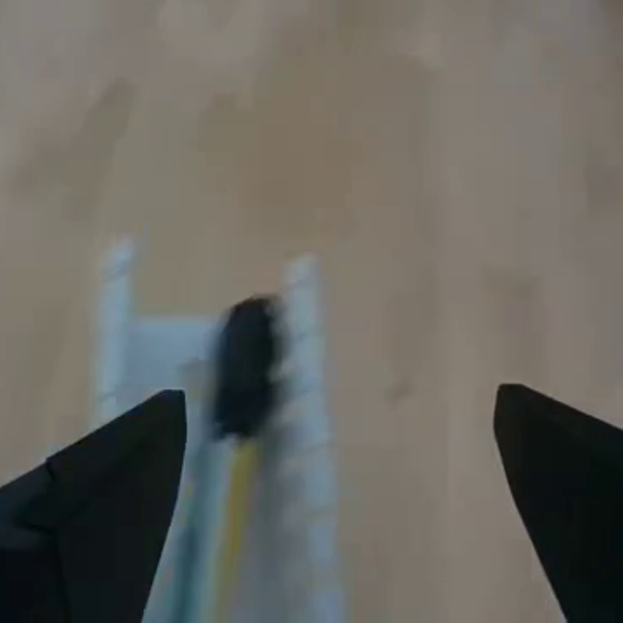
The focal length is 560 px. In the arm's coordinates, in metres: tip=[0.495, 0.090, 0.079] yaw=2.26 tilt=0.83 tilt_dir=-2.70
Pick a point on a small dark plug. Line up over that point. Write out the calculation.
Small dark plug: at (246, 362)
Spot straight below the gripper: (260, 476)
Offset right in the image ≈ -0.009 m
Offset up in the image ≈ 0.030 m
Image right, in the arm's axes = (cos(yaw), sin(yaw)) = (cos(2.26), sin(2.26)) = (-0.636, 0.772)
Image up, in the arm's axes = (-sin(yaw), cos(yaw)) = (-0.772, -0.636)
Move = offset right × image right + offset up × image up = -0.009 × (-0.636, 0.772) + 0.030 × (-0.772, -0.636) = (-0.017, -0.026) m
Goal = tip + move = (0.495, 0.090) + (-0.017, -0.026) = (0.478, 0.064) m
Distance to move = √((-0.017)² + (-0.026)²) = 0.031 m
Lined up to begin with (within 0.02 m)? 0.031 ≥ 0.02, so no
